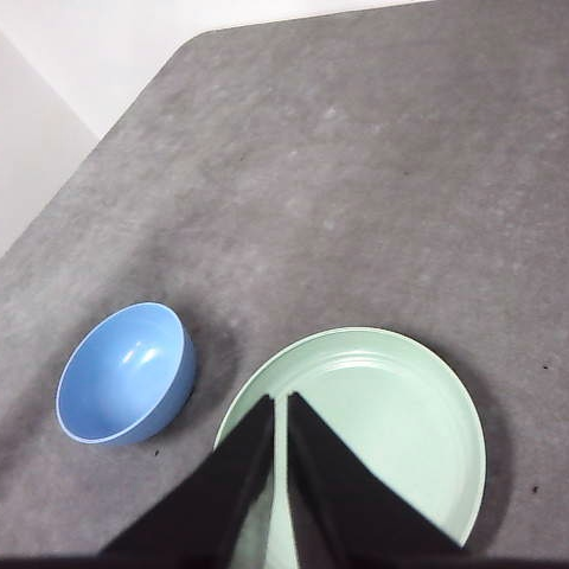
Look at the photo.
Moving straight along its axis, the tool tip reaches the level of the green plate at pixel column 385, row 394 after 236 mm.
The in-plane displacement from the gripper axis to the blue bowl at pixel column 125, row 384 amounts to 148 mm left and 206 mm down.
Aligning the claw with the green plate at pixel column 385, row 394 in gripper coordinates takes 79 mm right and 149 mm down.
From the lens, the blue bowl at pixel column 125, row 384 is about 517 mm away.
